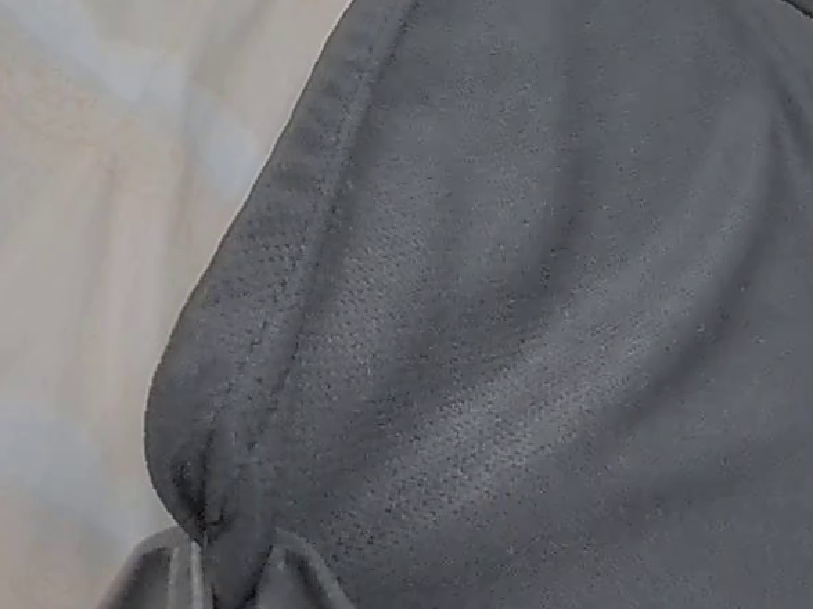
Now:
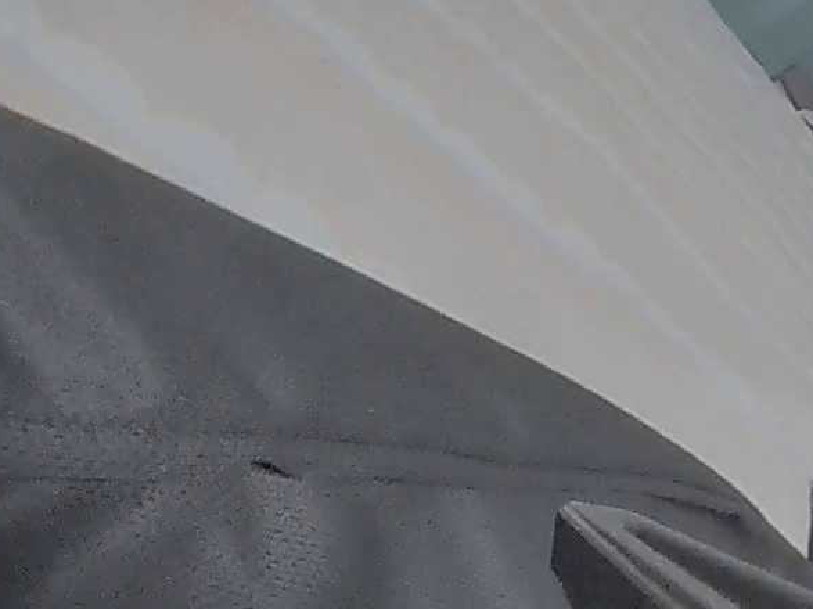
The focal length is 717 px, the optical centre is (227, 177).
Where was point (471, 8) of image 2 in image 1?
out of view
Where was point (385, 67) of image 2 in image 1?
out of view
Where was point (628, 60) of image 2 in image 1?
out of view
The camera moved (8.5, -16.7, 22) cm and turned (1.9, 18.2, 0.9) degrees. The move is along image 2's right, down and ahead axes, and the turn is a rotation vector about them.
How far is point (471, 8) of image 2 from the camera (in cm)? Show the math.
Same point in image 1: out of view, so can't triangulate
Estimated depth ~ 30.3 cm
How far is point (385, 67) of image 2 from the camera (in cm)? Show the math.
Same point in image 1: out of view, so can't triangulate
Estimated depth ~ 22.8 cm
